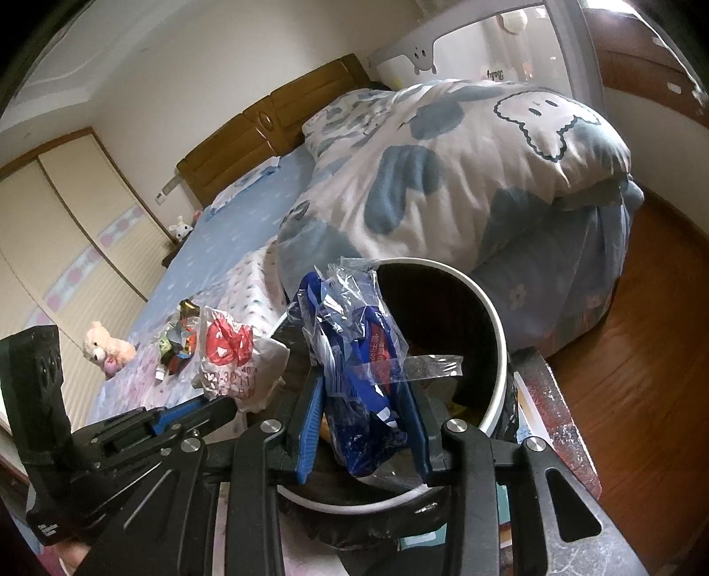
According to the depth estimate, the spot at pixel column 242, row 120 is 1.7 m from the camera.
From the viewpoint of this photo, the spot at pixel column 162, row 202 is 2.0 m away.
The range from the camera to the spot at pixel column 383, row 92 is 1.4 m.
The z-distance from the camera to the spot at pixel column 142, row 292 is 1.7 m.
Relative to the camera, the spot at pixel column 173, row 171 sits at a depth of 1.8 m.
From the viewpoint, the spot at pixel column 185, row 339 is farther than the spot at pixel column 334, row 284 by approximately 0.2 m.
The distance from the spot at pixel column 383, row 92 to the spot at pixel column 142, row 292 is 2.4 m.
